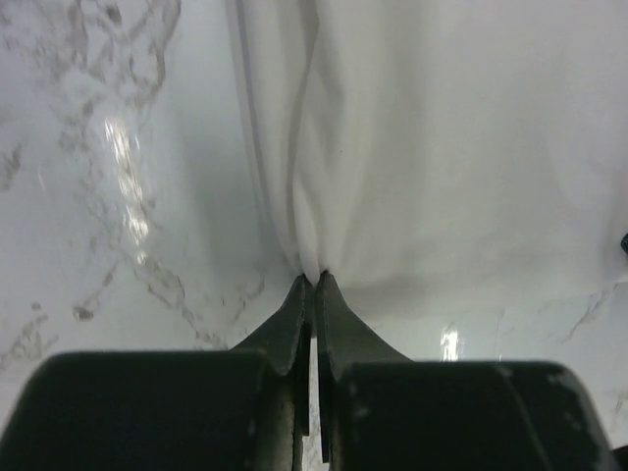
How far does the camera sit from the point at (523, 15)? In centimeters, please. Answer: 13 cm
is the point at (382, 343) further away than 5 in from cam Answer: No
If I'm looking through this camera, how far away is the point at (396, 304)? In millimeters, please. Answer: 162 mm
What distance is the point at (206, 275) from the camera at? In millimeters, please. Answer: 141 mm
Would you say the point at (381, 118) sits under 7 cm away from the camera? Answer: No
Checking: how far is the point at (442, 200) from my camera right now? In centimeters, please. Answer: 15 cm
